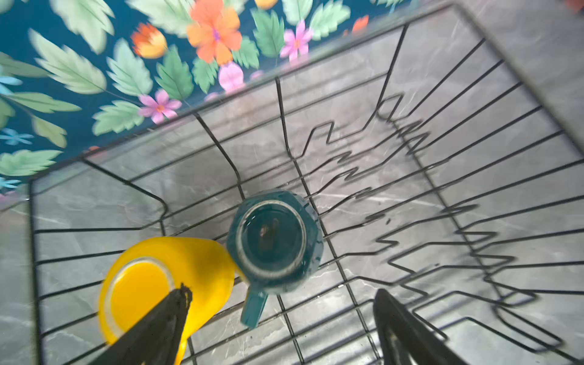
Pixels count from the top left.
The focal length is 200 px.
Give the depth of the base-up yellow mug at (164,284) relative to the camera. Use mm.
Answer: around 146 mm
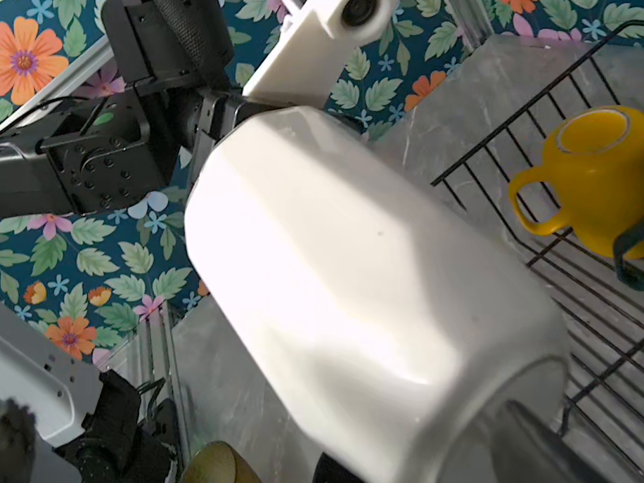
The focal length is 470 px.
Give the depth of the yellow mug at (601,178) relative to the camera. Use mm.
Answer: around 390 mm
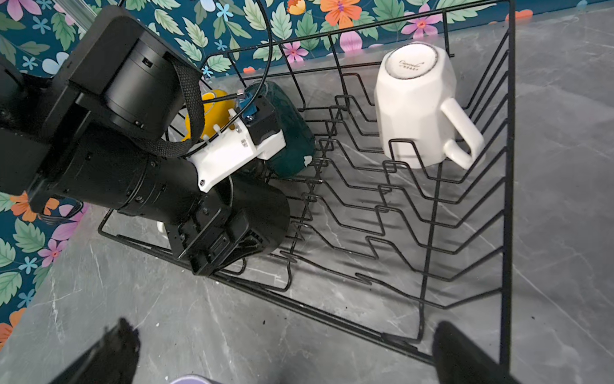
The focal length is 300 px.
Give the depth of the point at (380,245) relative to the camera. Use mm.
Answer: around 358 mm
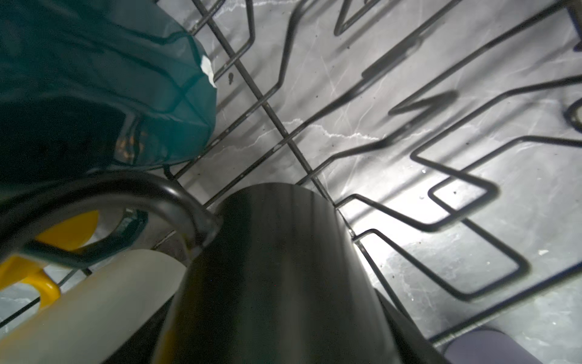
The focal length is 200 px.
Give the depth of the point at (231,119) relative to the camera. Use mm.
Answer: around 141 mm
